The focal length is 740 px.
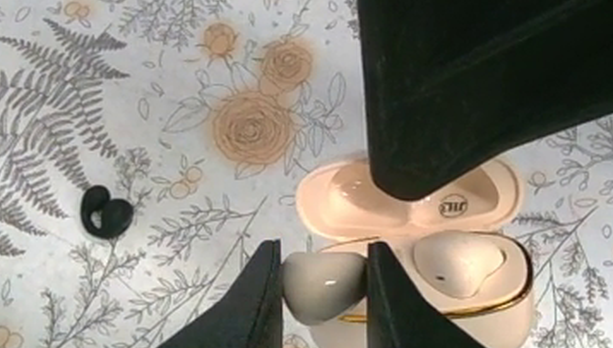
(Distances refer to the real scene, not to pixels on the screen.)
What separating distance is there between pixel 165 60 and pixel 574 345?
9.85 inches

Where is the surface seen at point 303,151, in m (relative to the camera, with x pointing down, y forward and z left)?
(-0.011, 0.374, 0.001)

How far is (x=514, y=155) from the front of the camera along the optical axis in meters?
0.373

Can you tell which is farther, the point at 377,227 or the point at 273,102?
the point at 273,102

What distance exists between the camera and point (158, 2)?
0.409 metres

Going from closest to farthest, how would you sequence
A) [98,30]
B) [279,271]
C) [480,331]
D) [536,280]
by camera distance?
[279,271] < [480,331] < [536,280] < [98,30]

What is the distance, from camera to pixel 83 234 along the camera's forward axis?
360 millimetres

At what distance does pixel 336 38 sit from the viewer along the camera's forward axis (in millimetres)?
399

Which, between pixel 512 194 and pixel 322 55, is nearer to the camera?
pixel 512 194

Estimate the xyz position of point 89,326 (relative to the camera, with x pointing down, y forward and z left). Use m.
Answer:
(0.070, 0.343, 0.099)

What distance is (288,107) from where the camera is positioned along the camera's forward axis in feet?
1.260

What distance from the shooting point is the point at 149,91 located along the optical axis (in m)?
0.388

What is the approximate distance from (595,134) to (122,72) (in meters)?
0.250

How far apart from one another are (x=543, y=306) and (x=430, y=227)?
7.77 inches

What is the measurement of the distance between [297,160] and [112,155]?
0.093 m

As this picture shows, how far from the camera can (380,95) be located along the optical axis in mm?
145

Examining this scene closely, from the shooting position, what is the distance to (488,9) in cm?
12.5

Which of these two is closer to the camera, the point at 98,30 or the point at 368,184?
the point at 368,184

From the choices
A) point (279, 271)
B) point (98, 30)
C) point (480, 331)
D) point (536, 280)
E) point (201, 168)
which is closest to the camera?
point (279, 271)

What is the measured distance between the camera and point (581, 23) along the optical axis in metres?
0.125

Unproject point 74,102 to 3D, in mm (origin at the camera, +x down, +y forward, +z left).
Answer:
(-38, 386, 120)

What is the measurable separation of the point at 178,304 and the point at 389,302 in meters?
0.253

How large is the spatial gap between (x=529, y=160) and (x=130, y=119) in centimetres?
20.6
